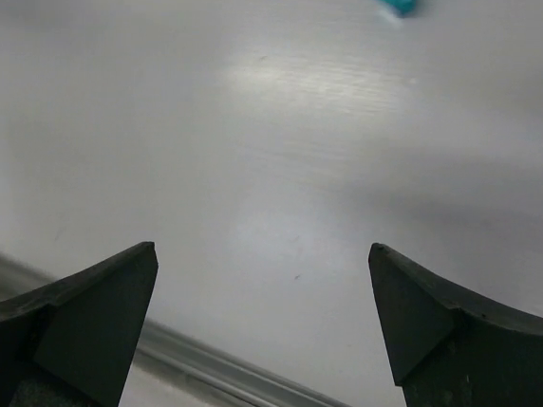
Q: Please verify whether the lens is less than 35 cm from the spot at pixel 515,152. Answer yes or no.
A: Yes.
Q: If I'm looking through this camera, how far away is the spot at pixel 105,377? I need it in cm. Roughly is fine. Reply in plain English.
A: The distance between the camera and the spot at pixel 105,377 comes out to 11 cm.
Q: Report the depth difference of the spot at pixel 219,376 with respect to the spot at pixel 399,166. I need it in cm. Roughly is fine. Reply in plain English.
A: Seen from the camera, the spot at pixel 219,376 lies further off than the spot at pixel 399,166 by about 13 cm.
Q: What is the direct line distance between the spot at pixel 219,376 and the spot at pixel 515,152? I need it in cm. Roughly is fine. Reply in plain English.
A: From the spot at pixel 219,376 to the spot at pixel 515,152 it is 34 cm.
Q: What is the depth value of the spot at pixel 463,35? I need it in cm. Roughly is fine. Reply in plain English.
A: The spot at pixel 463,35 appears at a camera distance of 23 cm.
